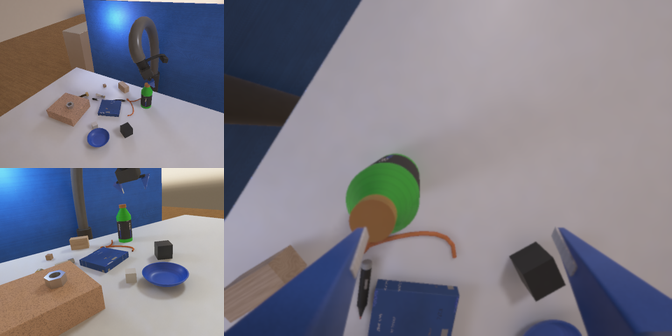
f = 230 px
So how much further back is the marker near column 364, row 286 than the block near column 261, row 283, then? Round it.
Approx. 5 cm.
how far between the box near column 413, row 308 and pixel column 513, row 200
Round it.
Approx. 21 cm.
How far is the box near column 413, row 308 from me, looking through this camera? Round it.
Approx. 32 cm.
